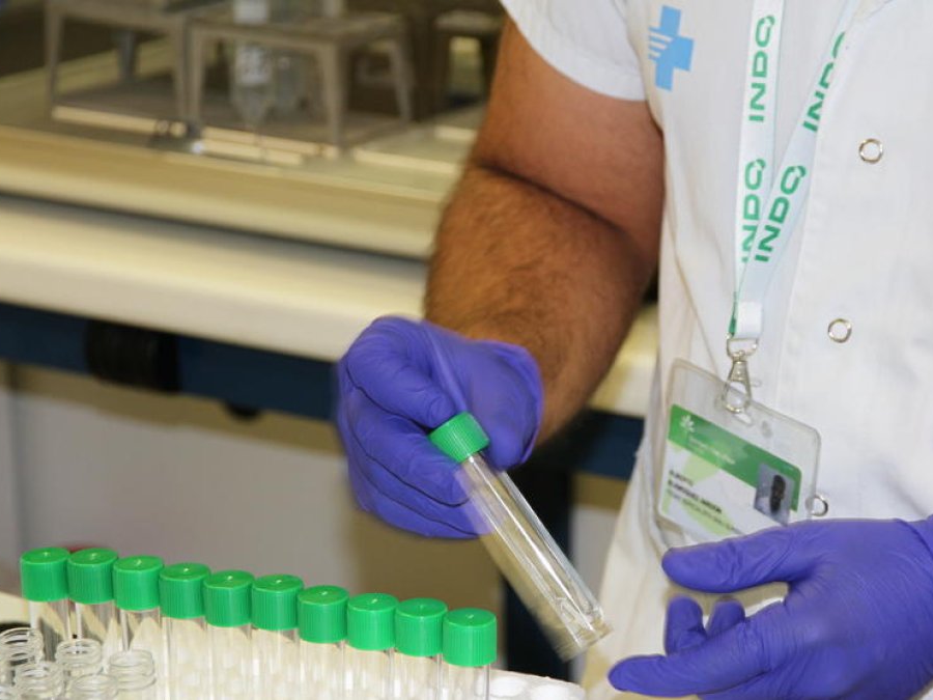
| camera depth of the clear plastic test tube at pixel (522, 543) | 4.7 ft. |
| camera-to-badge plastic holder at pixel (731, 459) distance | 5.2 ft. |
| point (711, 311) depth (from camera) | 5.2 ft. |
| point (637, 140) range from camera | 5.6 ft. |
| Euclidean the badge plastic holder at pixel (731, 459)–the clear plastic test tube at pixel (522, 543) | 0.6 ft. |
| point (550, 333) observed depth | 5.5 ft. |
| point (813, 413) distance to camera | 5.0 ft. |
